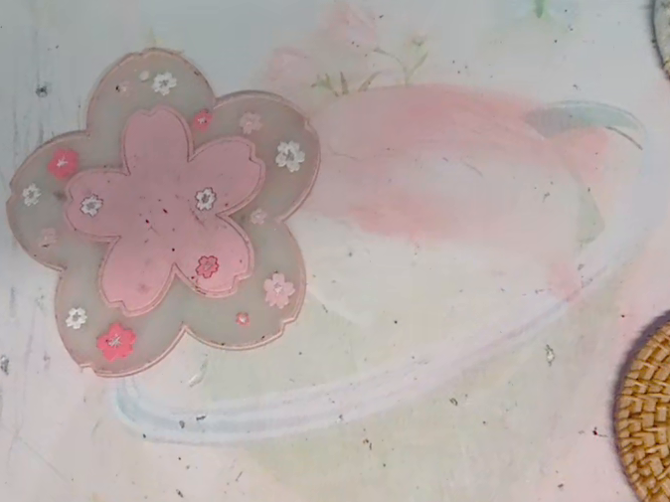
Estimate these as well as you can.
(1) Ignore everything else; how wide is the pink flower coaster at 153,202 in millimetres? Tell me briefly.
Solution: Roughly 149 mm.
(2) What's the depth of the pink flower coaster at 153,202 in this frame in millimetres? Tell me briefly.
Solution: The depth is 327 mm.
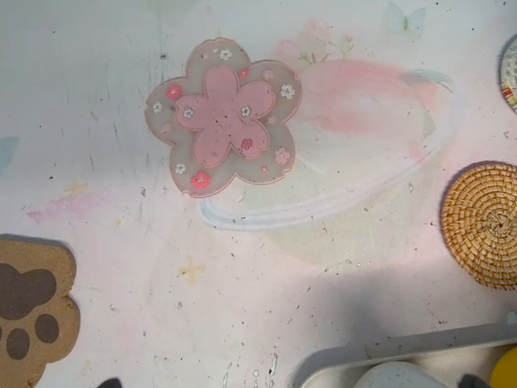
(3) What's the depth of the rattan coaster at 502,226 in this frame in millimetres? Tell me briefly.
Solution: The depth is 305 mm.
